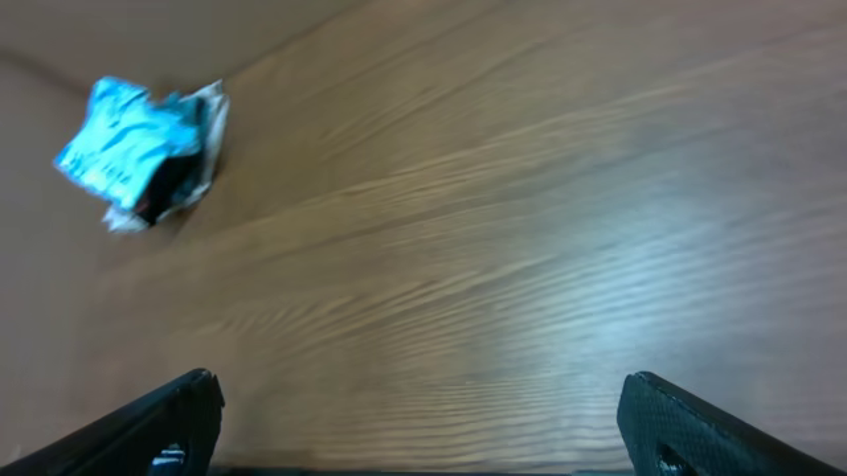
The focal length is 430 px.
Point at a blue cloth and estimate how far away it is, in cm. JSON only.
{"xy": [136, 132], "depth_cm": 72.2}
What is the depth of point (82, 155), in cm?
76.0
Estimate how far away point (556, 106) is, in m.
0.503
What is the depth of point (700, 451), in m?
0.069
